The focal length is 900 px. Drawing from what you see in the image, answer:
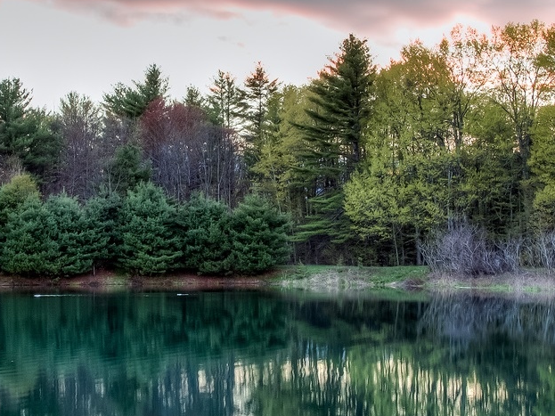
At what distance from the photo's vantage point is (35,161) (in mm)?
59065

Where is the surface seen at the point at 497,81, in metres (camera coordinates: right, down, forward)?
(10.93, -6.22, 45.80)

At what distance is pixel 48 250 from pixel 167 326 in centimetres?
2120

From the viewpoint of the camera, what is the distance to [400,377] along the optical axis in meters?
15.6

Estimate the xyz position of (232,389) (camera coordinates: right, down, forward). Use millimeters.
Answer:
(-740, 2937, 14231)

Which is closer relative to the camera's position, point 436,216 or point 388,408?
point 388,408

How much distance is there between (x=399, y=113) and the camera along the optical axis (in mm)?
47059

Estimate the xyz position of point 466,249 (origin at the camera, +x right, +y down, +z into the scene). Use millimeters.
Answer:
(8739, 2005, 41917)

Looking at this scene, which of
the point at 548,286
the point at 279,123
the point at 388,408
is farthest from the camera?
the point at 279,123

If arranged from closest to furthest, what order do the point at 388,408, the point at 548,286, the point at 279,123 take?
the point at 388,408 → the point at 548,286 → the point at 279,123

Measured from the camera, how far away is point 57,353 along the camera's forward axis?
60.3ft

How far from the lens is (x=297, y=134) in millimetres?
53563

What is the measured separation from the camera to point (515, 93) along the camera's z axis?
45714 mm

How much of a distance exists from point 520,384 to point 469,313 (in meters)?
14.6

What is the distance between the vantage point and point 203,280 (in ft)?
153

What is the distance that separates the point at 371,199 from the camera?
46259 mm

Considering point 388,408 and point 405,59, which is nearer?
point 388,408

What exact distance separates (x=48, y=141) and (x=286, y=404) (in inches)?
1974

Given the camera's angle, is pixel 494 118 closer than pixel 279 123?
Yes

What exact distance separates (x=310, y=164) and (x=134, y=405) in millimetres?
39641

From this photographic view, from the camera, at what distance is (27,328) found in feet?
77.6

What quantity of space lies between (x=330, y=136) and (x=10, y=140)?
21.5 m

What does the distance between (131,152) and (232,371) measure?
38.7 metres
